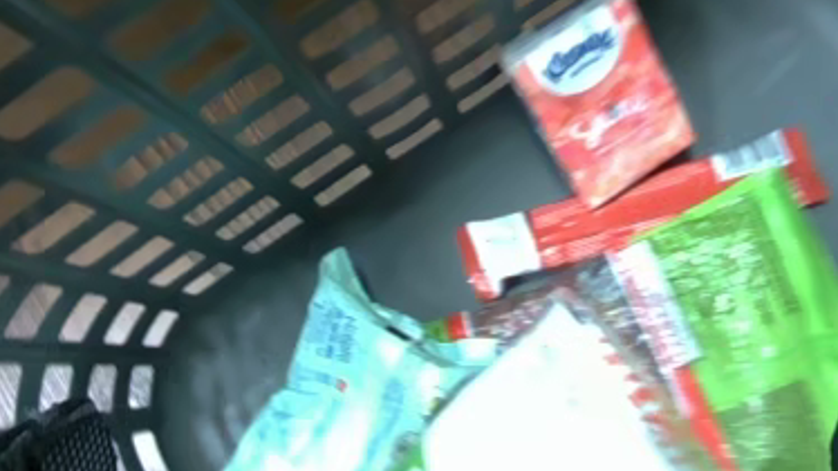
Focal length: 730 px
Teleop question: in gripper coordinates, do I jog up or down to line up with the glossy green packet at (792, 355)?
down

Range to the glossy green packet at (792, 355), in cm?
26.4 cm

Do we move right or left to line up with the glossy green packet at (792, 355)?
right

